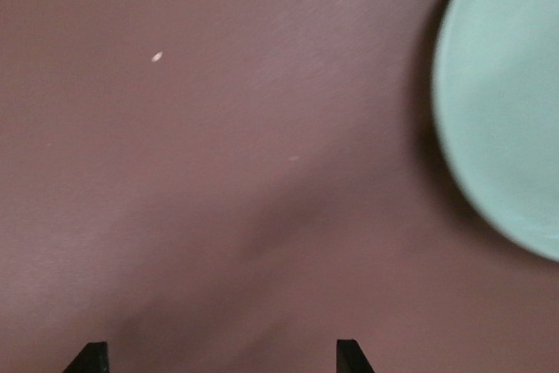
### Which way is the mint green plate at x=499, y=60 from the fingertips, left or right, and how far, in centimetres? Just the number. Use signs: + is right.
14.9

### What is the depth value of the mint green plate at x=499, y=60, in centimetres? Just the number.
20.9

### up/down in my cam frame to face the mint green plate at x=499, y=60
up

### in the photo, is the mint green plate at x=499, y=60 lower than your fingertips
no

